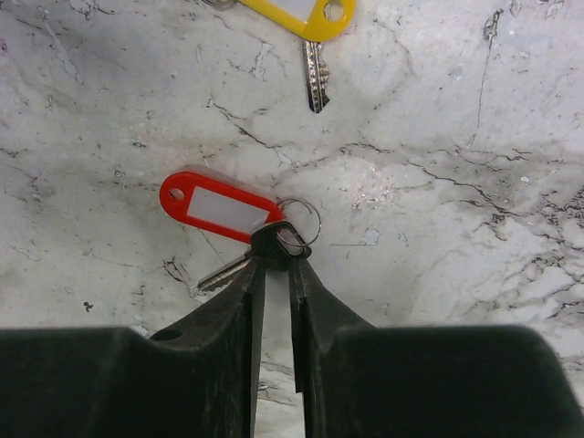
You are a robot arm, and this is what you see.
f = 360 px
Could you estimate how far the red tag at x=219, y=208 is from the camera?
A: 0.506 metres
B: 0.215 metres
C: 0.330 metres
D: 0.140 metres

D

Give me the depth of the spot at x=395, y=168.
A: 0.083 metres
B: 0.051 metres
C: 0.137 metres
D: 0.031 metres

C

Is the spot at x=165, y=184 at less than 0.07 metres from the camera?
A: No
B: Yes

A

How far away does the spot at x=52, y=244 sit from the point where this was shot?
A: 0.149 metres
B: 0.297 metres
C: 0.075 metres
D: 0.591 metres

A

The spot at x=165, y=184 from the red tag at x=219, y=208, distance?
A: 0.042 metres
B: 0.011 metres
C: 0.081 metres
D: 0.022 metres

D

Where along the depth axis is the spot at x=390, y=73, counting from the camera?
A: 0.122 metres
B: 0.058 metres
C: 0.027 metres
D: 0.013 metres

A

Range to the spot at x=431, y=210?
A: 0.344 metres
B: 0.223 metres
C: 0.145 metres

C

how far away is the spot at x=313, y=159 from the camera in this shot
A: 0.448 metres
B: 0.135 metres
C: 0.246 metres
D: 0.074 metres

B

